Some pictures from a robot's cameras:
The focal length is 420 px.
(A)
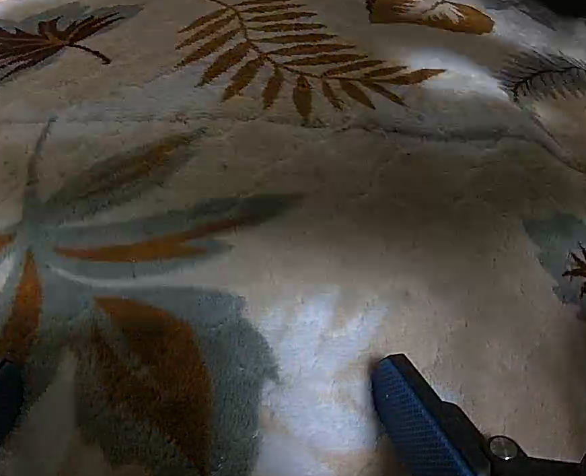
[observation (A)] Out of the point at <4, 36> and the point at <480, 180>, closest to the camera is the point at <480, 180>.
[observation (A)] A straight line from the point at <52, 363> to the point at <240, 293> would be 0.059 m long.
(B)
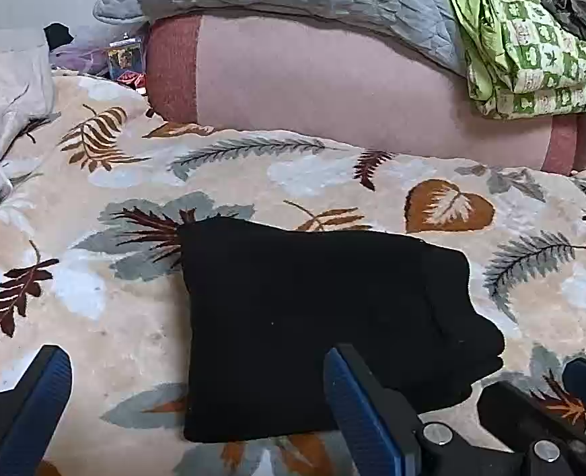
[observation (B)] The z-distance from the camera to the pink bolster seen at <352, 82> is 0.609 m.
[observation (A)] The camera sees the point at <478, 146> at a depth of 0.187 m.
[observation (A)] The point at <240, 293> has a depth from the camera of 0.123 m.
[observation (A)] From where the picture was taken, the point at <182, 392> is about 0.101 m away.
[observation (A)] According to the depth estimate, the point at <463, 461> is 0.070 m from the camera.
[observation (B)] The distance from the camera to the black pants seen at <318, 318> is 0.261 m.
